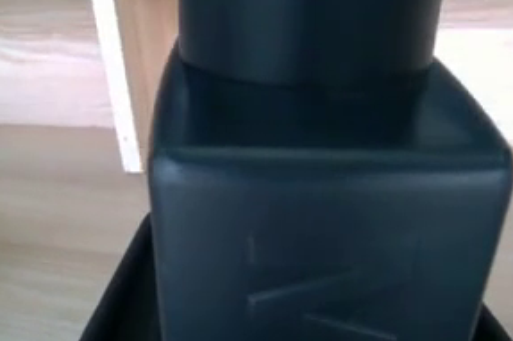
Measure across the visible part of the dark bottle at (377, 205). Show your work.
Actual span ~ 3.4 cm
Opposite edges: (152, 205), (506, 205)
Span in pixels = 506 - 152 = 354 px
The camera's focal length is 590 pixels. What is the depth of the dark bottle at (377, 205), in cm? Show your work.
Distance from the camera = focal length * actual span / span in pixels = 590 * 3.4 / 354 = 5.7 cm
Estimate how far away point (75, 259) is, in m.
0.36
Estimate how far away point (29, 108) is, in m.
0.62
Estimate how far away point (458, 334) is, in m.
0.06
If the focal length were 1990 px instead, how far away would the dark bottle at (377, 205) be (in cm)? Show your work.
Distance from the camera = focal length * actual span / span in pixels = 1990 * 3.4 / 354 = 19.1 cm
